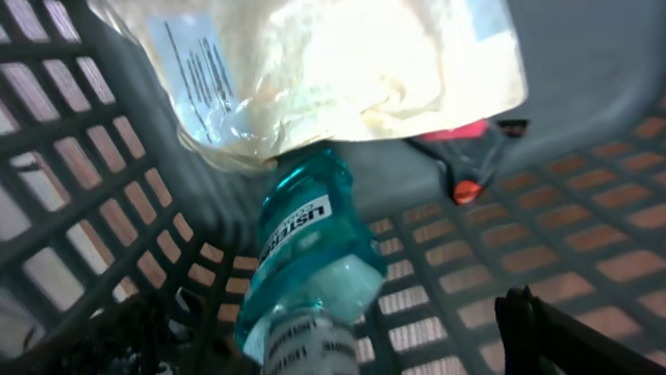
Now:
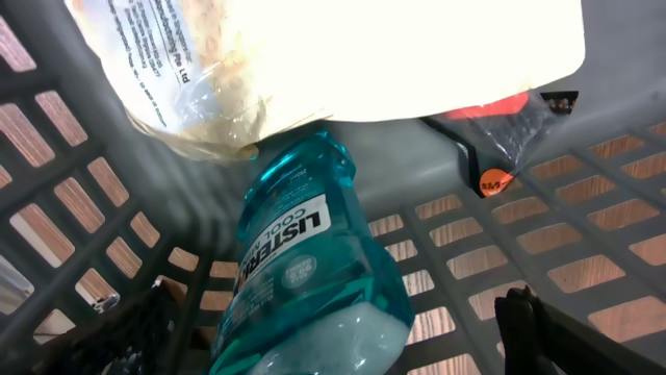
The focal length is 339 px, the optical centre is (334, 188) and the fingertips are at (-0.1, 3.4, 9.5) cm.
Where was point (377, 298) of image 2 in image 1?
[361, 254]
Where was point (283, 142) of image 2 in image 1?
[296, 158]
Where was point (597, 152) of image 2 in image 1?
[550, 168]
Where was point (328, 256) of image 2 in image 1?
[328, 229]
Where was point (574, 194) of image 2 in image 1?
[529, 201]
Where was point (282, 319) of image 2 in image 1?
[296, 269]
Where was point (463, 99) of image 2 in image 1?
[432, 125]
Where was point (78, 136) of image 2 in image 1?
[139, 152]
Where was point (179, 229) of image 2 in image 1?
[209, 228]
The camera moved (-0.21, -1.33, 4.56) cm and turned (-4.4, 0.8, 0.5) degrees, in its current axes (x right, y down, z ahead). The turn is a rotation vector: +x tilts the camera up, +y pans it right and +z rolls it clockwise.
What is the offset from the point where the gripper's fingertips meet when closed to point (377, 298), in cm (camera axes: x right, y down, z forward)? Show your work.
Same point in image 1: (361, 254)
Lens distortion: small
With the camera's turn undone = (361, 254) rotated by (4.4, -0.8, -0.5) degrees = (356, 227)
Parallax in y = 227 − 298 = -71 px
Pixels from centre = 227 − 188 = 39 px
Depth = (focal length × move down − pixels from centre × move ahead) / parallax = (339 × (-1.33) − 39 × 4.56) / (-71) = (-450.87 − 177.84) / (-71) = -628.71 / (-71) = 8.9 cm
Right of the camera = (x − centre x) × depth / focal length = (377 − 334) × 8.9 / 339 = 1.1 cm
Down from the camera = (y − centre y) × depth / focal length = (298 − 188) × 8.9 / 339 = 2.9 cm
Offset = (right, down, depth) − fingertips = (1.1, 2.9, 8.9) − (-0.1, 3.4, 9.5) = (1.2, -0.5, -0.6) cm
Is that point where the fingertips would close? yes
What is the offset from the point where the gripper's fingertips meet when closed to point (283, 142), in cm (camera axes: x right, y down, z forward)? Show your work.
Same point in image 1: (296, 158)
Lens distortion: small
With the camera's turn undone = (296, 158) rotated by (4.4, -0.8, -0.5) degrees = (290, 132)
Parallax in y = 132 − 142 = -10 px
Pixels from centre = 132 − 188 = -56 px
Depth = (focal length × move down − pixels from centre × move ahead) / parallax = (339 × (-1.33) − (-56) × 4.56) / (-10) = (-450.87 − (-255.36)) / (-10) = -195.51 / (-10) = 19.6 cm
Right of the camera = (x − centre x) × depth / focal length = (283 − 334) × 19.6 / 339 = -2.9 cm
Down from the camera = (y − centre y) × depth / focal length = (142 − 188) × 19.6 / 339 = -2.7 cm
Offset = (right, down, depth) − fingertips = (-2.9, -2.7, 19.6) − (-0.1, 3.4, 9.5) = (-2.8, -6.1, 10.1) cm
Is that point where the fingertips would close? no
